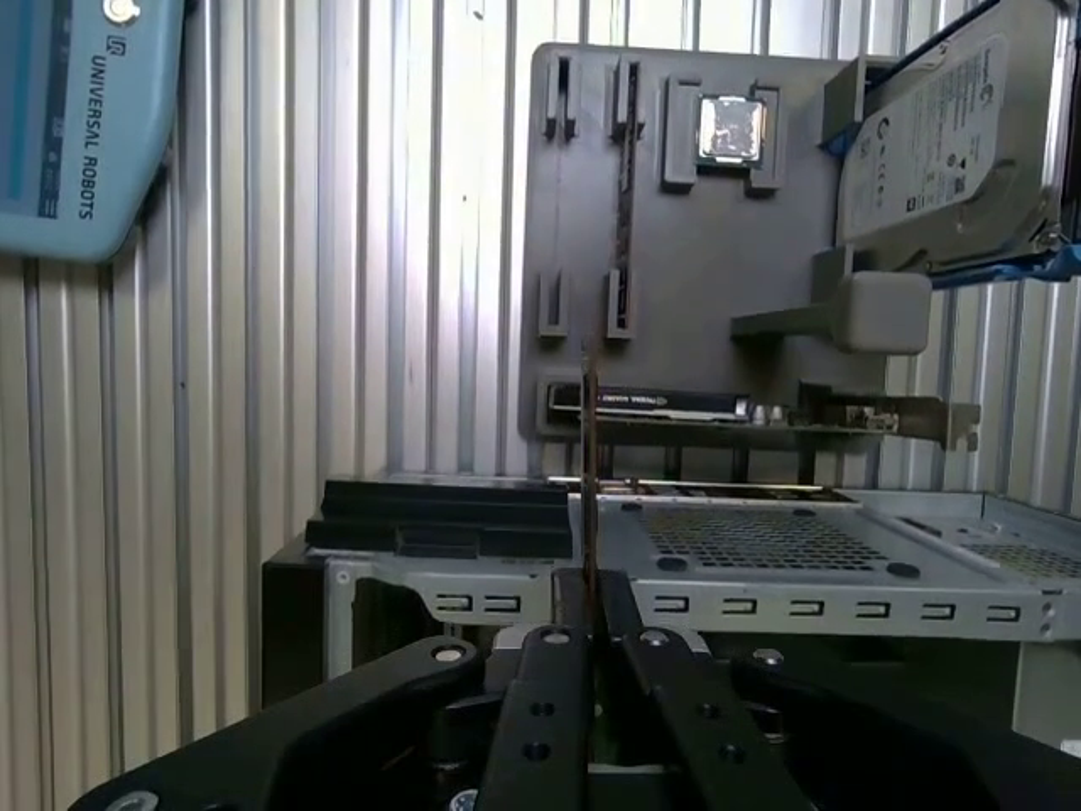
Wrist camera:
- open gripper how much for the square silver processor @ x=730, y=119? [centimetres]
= 3.4
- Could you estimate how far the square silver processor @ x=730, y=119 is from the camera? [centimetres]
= 34.8
